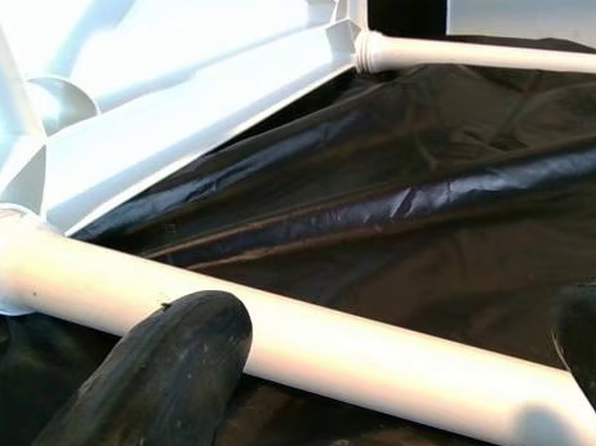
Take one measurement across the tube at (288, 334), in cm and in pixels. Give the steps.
Actual span ≈ 2.9 cm
Edges: (275, 380), (298, 301)
Apparent span = sqrt((298 - 275)^2 + (380 - 301)^2) = 82 px
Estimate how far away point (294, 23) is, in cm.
45.1
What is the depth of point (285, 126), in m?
0.399
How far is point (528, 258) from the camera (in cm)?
25.8
